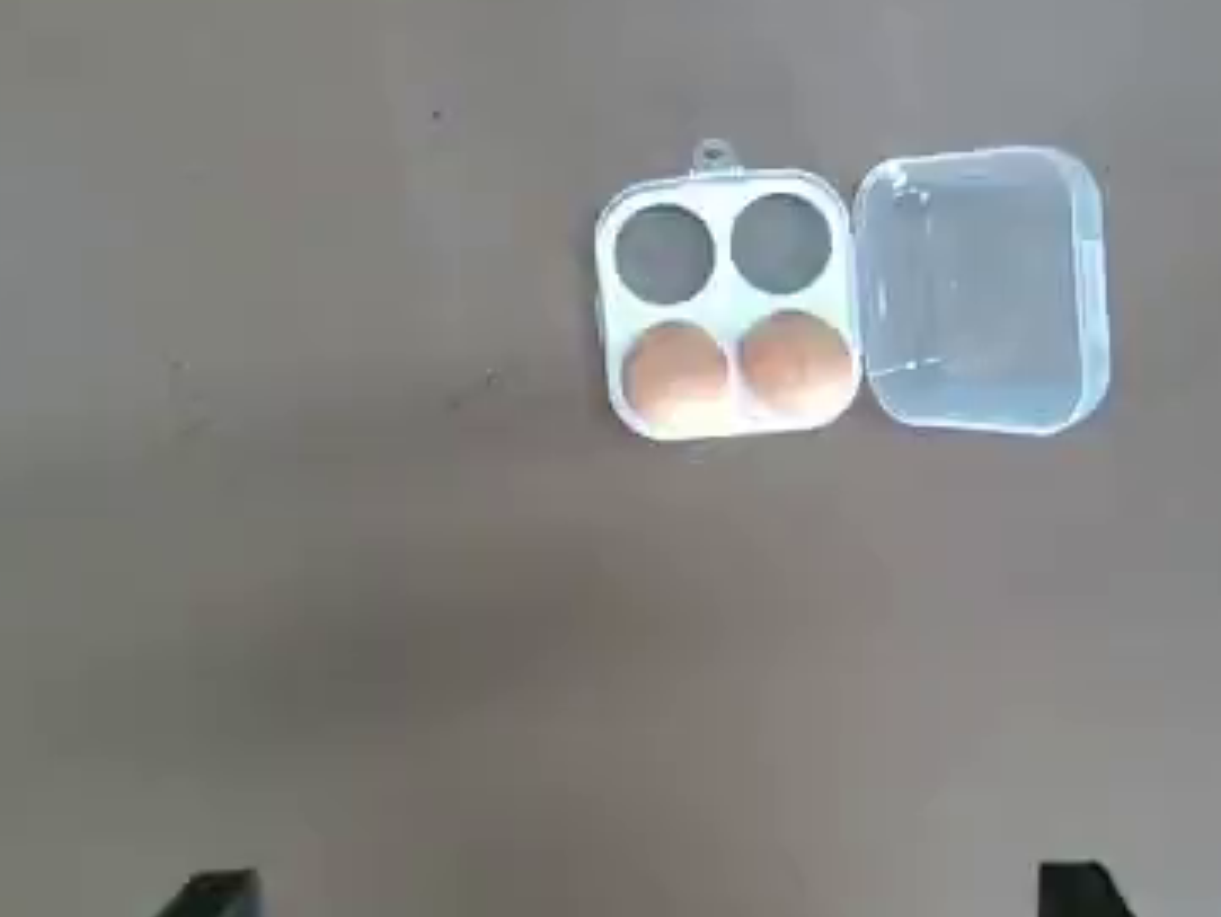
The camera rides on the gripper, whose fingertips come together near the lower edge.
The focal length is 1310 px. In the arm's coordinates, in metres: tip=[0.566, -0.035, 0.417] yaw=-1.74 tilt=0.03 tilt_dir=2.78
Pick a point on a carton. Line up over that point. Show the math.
Carton: pixel (854, 296)
Going straight down, the gripper lands at: (721, 420)
Gap right in the picture ≈ 0.053 m
Gap up in the picture ≈ 0.048 m
Picture right, in the arm's axes = (cos(yaw), sin(yaw)) = (cos(-1.74), sin(-1.74)) = (-0.168, -0.986)
Picture up, in the arm's axes = (-sin(yaw), cos(yaw)) = (0.986, -0.168)
Move = gap right * picture right + gap up * picture up = 0.053 * (-0.168, -0.986) + 0.048 * (0.986, -0.168) = (0.038, -0.060) m
Target = tip + move = (0.566, -0.035) + (0.038, -0.060) = (0.604, -0.095) m
Length of the move = sqrt(0.038^2 + (-0.060)^2) = 0.071 m
Lined up before the move (within 0.02 m)? 0.071 >= 0.02, so no
